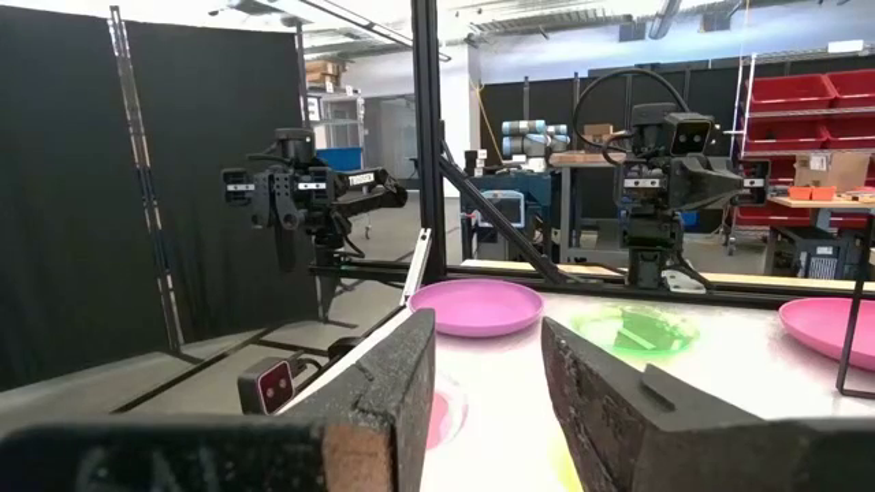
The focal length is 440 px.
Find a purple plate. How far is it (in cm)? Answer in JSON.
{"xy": [484, 308], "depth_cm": 66.4}
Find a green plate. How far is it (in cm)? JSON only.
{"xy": [636, 330], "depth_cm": 57.5}
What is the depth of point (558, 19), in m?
4.48
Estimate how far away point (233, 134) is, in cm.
246.9
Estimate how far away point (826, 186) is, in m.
2.50
